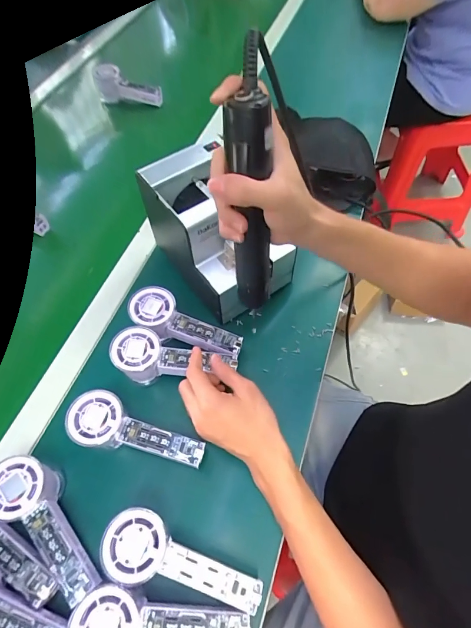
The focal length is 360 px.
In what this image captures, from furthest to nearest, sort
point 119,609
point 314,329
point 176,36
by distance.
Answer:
1. point 176,36
2. point 314,329
3. point 119,609

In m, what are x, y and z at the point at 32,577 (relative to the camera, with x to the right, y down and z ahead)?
(-0.189, 0.245, 0.337)

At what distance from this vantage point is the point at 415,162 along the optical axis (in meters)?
1.294

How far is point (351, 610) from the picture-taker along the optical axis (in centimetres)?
29.5

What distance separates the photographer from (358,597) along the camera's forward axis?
0.301 m

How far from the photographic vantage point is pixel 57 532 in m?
0.350

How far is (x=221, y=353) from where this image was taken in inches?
17.61

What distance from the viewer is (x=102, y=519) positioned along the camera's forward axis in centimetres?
40.4

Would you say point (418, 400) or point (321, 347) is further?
point (418, 400)

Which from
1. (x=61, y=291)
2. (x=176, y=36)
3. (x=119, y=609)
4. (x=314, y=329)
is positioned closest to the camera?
(x=119, y=609)

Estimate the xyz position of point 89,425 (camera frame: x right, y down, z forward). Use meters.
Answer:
(-0.154, 0.117, 0.381)

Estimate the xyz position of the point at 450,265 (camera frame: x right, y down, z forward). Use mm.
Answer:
(220, -49, 370)

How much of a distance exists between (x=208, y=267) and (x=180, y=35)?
2143 millimetres

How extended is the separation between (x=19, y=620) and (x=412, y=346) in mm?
1250

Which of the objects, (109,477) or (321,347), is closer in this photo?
(109,477)

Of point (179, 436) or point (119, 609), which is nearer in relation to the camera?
point (119, 609)

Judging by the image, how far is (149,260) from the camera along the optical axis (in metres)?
0.586

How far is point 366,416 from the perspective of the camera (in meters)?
0.550

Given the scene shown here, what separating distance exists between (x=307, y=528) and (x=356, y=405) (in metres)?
0.293

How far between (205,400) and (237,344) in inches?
3.80

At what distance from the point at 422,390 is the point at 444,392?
0.215 ft

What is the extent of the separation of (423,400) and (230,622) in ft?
3.576

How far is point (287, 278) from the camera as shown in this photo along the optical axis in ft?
1.660
